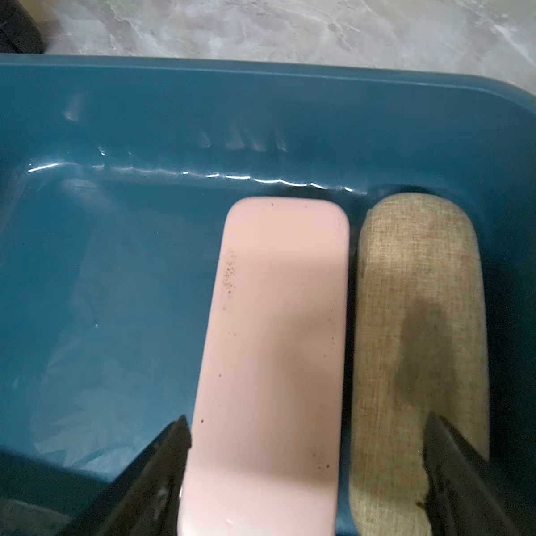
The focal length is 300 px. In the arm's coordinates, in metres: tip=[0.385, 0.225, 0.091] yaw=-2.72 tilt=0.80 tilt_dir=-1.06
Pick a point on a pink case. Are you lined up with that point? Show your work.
Pink case: pixel (263, 458)
Spot straight below the gripper: (309, 421)
Offset right in the image ≈ -0.020 m
Offset up in the image ≈ -0.014 m
Image right, in the arm's axes = (cos(yaw), sin(yaw)) = (cos(-2.72), sin(-2.72)) = (-0.912, -0.409)
Image up, in the arm's axes = (-sin(yaw), cos(yaw)) = (0.409, -0.912)
Move = offset right × image right + offset up × image up = -0.020 × (-0.912, -0.409) + (-0.014) × (0.409, -0.912) = (0.013, 0.021) m
Goal = tip + move = (0.385, 0.225) + (0.013, 0.021) = (0.398, 0.246) m
Distance to move = √(0.013² + 0.021²) = 0.025 m
Lined up (within 0.02 m)? 0.025 ≥ 0.02, so no
